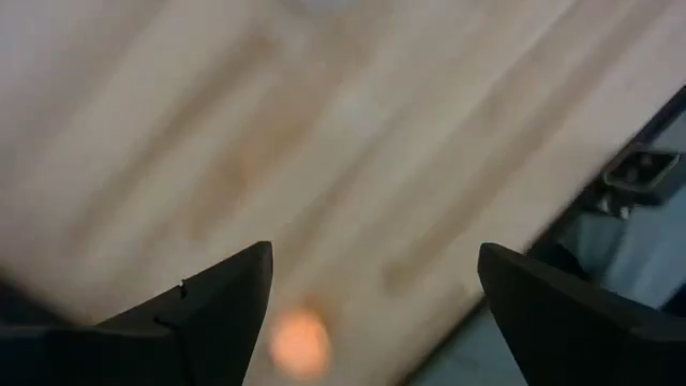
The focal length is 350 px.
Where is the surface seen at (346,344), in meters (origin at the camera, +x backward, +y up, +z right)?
(-0.347, -0.148, 0.001)

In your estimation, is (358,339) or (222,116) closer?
(222,116)

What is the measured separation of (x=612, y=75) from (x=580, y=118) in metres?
0.050

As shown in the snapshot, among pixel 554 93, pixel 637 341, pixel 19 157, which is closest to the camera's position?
pixel 637 341

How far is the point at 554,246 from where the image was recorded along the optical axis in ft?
1.199

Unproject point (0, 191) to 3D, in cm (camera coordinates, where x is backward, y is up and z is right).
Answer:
(-26.1, 0.4, -26.2)

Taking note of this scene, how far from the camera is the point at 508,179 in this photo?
33.8 centimetres

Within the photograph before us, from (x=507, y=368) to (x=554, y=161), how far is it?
0.239 meters

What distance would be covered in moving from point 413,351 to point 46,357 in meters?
0.374

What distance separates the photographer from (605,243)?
0.376 metres

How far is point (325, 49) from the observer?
279 mm

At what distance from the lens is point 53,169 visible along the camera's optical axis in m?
0.264

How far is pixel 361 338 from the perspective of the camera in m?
0.349

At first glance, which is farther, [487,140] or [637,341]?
[487,140]

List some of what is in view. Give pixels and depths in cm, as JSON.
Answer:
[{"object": "peach", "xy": [298, 340], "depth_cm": 29.5}]

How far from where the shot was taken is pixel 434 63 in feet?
0.979

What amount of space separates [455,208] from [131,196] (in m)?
0.284

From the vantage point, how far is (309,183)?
302mm
